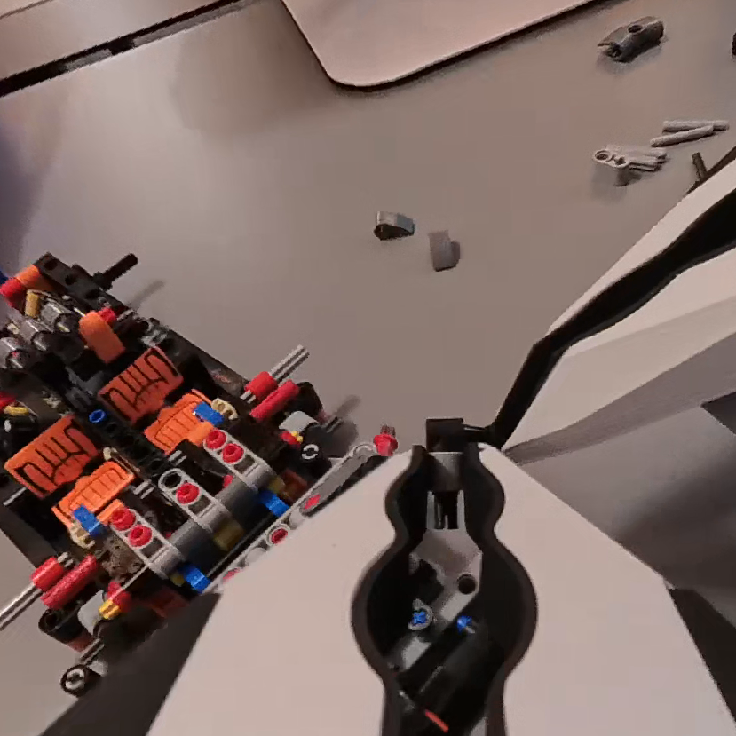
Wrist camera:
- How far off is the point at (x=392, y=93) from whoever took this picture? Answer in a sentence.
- Its depth is about 0.374 m.
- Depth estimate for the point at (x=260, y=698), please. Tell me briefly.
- Depth: 0.074 m.
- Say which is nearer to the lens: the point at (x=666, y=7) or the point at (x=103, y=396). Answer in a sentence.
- It's the point at (x=103, y=396).
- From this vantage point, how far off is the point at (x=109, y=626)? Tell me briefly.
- Roughly 0.190 m from the viewpoint.
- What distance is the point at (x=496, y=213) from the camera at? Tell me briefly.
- 0.294 m from the camera.
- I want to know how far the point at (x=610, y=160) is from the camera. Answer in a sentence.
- I'd say 0.286 m.
